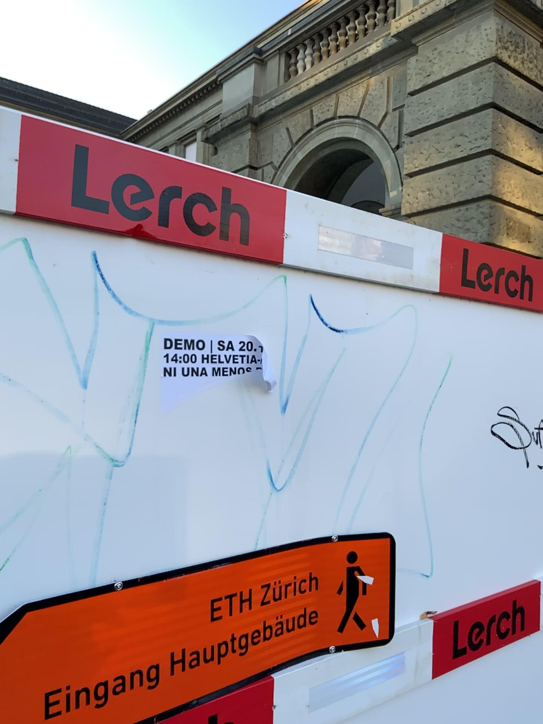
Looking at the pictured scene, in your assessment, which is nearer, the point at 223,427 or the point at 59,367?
the point at 59,367

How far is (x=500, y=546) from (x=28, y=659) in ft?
4.29

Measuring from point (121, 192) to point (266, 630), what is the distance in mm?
867

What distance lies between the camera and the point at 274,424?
47.8 inches

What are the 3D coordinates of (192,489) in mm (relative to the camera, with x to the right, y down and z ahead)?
(-142, 246, 1097)

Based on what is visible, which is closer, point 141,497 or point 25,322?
point 25,322

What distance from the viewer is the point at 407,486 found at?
4.82 ft

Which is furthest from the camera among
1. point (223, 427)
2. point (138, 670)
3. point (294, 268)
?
point (294, 268)

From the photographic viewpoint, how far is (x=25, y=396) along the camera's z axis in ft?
3.01

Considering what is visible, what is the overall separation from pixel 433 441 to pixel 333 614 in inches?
19.8

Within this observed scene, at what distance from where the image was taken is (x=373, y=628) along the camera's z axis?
1.34 m

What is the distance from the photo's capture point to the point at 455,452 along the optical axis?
1599mm

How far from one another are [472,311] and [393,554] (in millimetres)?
680

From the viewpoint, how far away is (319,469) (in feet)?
4.25

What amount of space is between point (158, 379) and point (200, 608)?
0.42 metres

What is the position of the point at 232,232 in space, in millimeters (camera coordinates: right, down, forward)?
(-72, -229, 1130)

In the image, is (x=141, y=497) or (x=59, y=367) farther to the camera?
(x=141, y=497)

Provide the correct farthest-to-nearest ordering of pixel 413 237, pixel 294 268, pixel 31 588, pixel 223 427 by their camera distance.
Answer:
pixel 413 237 → pixel 294 268 → pixel 223 427 → pixel 31 588

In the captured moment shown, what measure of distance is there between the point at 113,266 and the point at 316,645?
88cm

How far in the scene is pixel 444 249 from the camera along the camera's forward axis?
1.56 meters

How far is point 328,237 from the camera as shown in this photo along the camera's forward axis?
128 centimetres

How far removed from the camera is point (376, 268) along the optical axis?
1.37 metres

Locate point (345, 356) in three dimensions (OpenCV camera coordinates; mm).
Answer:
(165, 5, 1329)
